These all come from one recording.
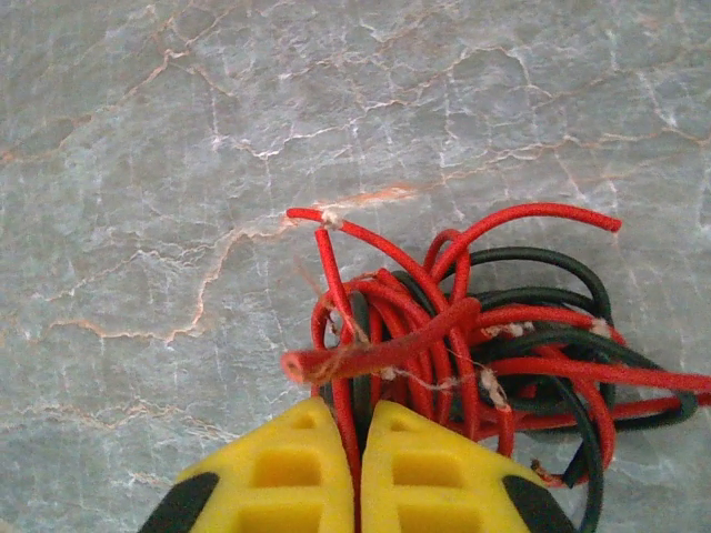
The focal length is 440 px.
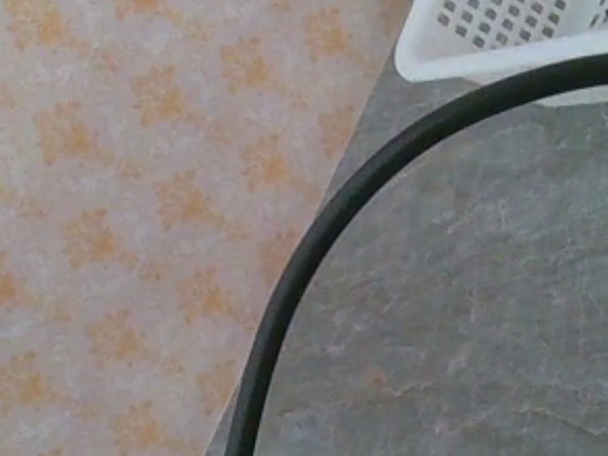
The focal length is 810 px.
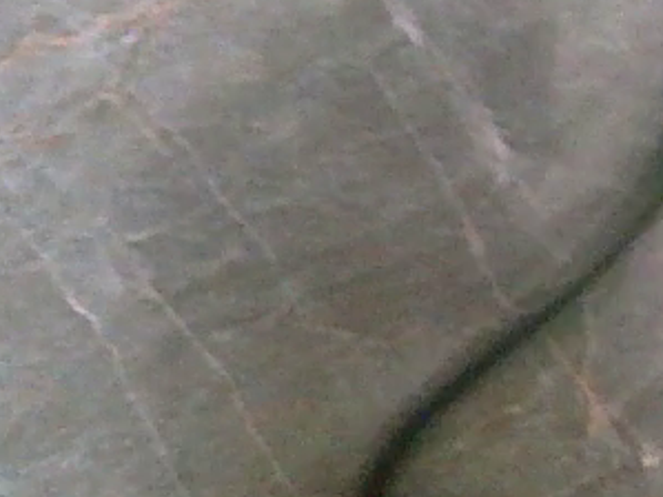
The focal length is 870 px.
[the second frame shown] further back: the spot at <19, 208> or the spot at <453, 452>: the spot at <19, 208>
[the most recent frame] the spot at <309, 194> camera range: 0.087 m
